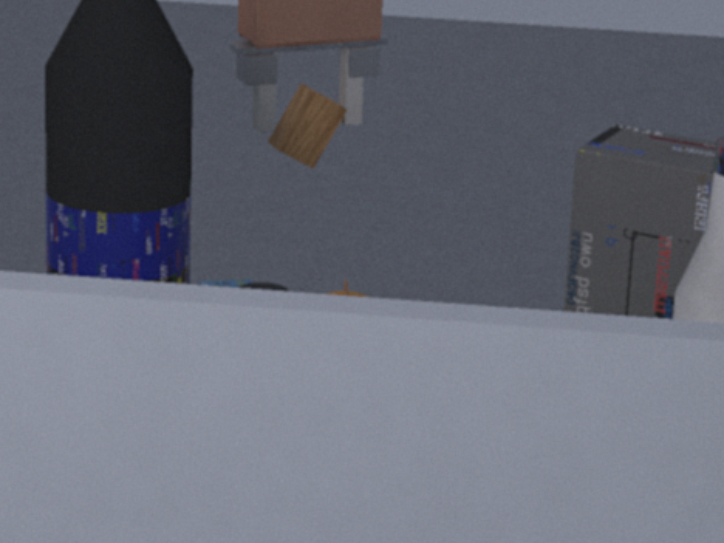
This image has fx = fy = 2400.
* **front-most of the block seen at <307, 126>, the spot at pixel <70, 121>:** the spot at pixel <70, 121>
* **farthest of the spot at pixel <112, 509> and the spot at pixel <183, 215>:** the spot at pixel <183, 215>
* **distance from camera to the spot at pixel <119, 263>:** 1.4m
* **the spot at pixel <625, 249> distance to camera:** 1.4m
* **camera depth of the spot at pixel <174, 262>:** 1.5m
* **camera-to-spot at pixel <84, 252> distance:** 1.4m
